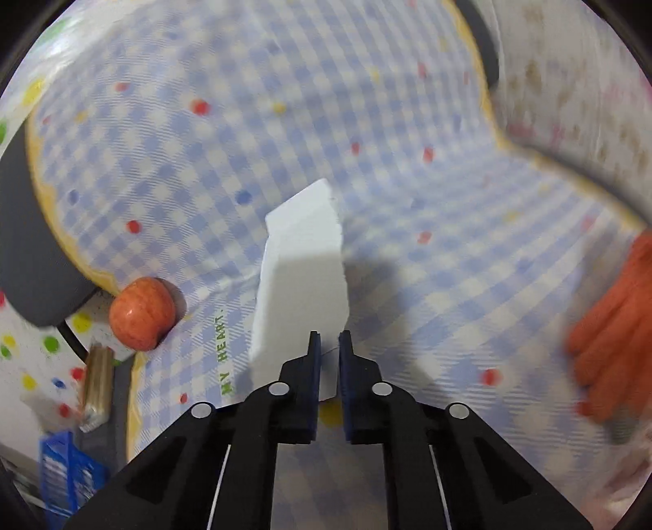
How far is the point at (163, 104) from where the picture was taken?
About 14.3 cm.
checking depth order, the point at (342, 441) or the point at (278, 212) nearer the camera?
The point at (342, 441).
how far is it the point at (163, 104) to the point at (278, 212)
About 15.3 cm.
